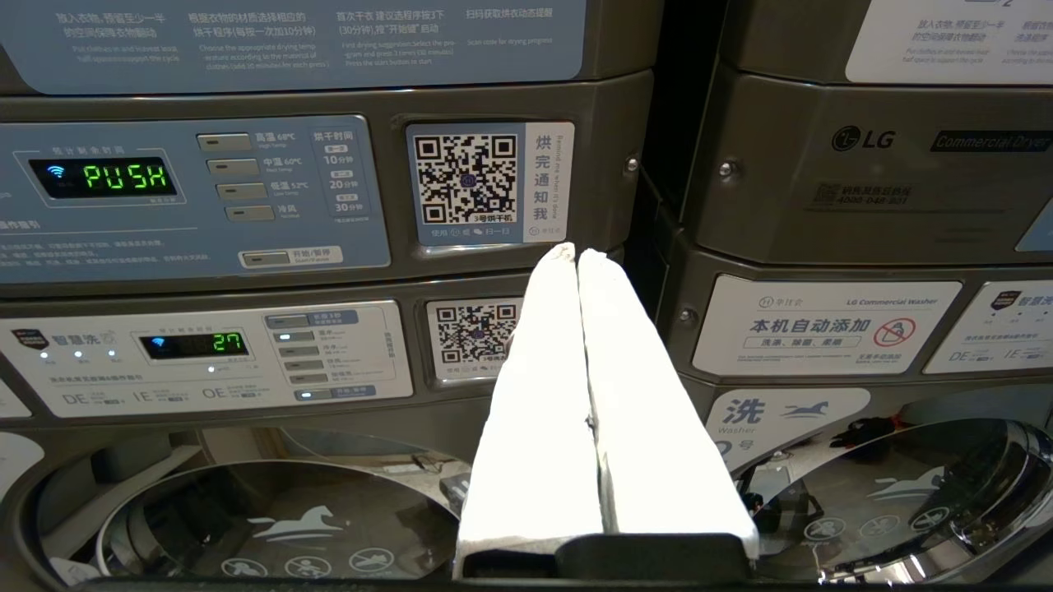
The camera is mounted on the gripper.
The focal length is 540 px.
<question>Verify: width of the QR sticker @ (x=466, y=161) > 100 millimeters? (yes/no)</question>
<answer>No.</answer>
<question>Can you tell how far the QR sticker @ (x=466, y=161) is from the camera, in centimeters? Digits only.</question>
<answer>32.9</answer>
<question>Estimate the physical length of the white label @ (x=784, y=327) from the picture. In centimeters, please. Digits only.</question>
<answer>19.2</answer>
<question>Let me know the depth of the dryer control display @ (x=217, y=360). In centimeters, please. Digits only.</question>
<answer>40.8</answer>
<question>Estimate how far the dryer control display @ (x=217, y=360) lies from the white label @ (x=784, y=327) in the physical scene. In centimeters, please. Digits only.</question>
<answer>44.6</answer>
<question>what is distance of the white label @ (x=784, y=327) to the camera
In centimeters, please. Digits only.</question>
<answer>44.1</answer>
